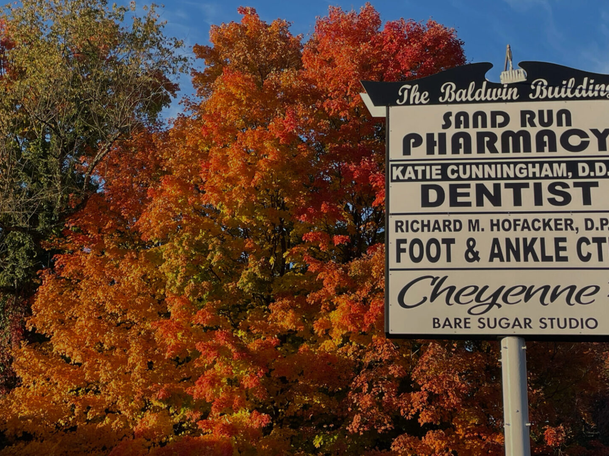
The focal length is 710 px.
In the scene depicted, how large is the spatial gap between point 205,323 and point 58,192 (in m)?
9.92

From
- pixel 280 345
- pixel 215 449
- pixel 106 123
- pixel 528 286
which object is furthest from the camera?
pixel 106 123

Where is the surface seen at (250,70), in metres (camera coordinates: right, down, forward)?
(-2.03, -5.97, 26.74)

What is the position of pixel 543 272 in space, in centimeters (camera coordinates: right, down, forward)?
(258, 48, 758)

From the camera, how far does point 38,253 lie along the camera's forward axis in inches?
928

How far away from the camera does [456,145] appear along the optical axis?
8180mm

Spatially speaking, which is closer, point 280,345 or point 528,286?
point 528,286

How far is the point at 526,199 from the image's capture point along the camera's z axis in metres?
7.82

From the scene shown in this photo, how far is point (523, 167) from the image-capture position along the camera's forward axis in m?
7.97

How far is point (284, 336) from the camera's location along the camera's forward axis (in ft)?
64.6

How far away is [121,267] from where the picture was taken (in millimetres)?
19814

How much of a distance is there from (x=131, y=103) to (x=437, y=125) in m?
18.8

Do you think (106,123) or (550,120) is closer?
(550,120)

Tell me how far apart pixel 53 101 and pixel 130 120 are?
263cm

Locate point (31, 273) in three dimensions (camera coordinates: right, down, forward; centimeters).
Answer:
(-906, 151, 2360)

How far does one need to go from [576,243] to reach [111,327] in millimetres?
13796

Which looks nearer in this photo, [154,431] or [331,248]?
[154,431]

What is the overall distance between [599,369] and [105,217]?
1751cm

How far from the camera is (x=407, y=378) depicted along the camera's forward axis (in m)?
18.0

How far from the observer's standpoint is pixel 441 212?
791 cm

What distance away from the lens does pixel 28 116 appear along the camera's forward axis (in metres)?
25.7

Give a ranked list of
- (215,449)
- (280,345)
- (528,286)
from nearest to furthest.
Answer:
(528,286) → (215,449) → (280,345)

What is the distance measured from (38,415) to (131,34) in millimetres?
15015
